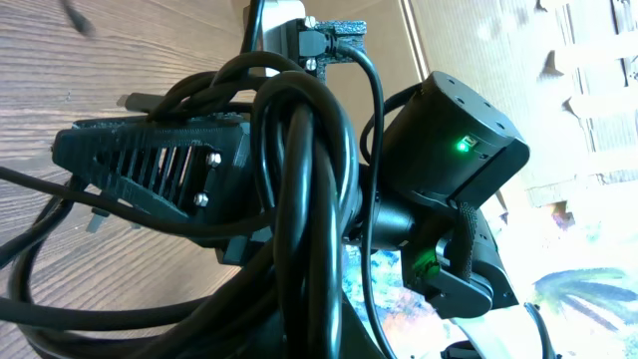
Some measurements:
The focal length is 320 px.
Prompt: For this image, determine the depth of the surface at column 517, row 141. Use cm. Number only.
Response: 17.9

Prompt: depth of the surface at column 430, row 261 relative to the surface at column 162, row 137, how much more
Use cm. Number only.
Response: 6.2

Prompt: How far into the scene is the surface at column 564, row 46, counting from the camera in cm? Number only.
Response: 70.8

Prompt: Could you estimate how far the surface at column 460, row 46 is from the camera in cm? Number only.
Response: 76.3

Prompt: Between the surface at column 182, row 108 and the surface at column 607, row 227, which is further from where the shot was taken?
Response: surface at column 607, row 227

